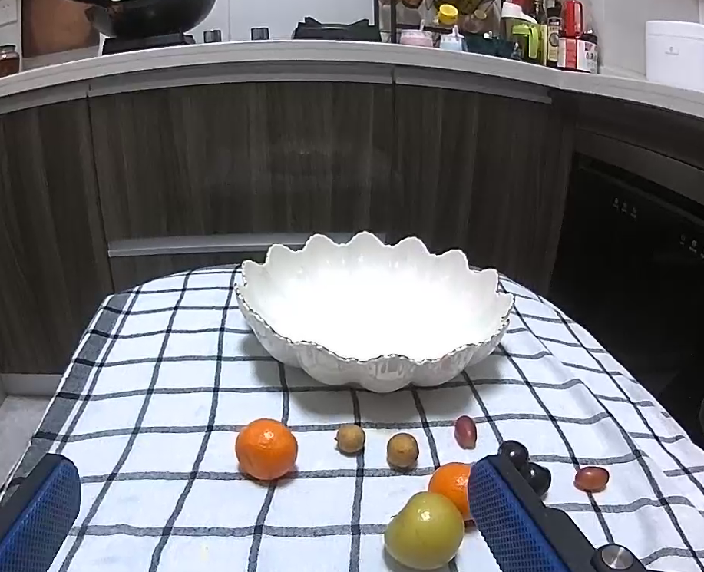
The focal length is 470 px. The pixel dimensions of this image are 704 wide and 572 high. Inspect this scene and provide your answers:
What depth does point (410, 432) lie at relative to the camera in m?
0.372

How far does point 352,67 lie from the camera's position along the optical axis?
82.1cm

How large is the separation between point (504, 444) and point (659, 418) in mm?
189

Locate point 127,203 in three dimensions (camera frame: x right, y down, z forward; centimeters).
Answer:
(-43.9, -17.1, 85.5)

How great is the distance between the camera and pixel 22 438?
867mm

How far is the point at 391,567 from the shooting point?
250mm

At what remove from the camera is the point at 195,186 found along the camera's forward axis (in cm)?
86.7

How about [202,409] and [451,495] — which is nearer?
[451,495]

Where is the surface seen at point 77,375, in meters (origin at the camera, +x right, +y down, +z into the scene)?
(-0.259, 0.082, 0.388)

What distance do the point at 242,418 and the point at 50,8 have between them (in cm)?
142.1

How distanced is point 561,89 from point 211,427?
3.045 ft

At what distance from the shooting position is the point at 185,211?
0.883 m

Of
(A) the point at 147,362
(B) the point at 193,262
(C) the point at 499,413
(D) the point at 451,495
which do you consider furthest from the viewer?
(B) the point at 193,262

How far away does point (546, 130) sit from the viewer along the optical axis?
925 mm

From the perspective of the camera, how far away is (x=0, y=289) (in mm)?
864

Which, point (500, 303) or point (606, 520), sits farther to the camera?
point (500, 303)

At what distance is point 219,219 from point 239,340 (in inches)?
19.07

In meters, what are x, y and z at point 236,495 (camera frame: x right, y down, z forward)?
(-0.077, 0.144, 0.295)

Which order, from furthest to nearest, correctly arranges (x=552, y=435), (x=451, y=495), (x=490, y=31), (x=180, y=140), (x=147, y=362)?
(x=490, y=31) > (x=180, y=140) > (x=147, y=362) > (x=552, y=435) > (x=451, y=495)

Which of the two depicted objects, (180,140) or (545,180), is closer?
(180,140)

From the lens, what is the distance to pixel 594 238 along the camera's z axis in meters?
0.863

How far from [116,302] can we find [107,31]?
0.794m

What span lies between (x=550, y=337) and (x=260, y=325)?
1.098 ft
